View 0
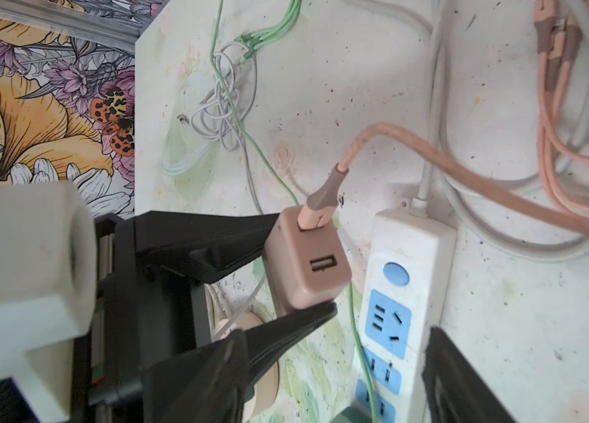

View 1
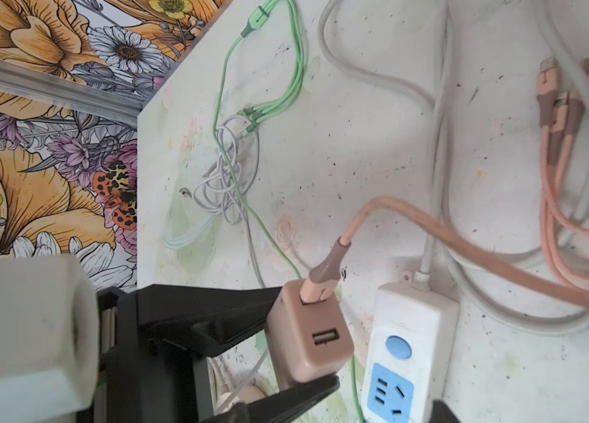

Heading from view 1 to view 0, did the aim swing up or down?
down
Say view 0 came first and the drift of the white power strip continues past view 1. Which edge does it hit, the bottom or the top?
the bottom
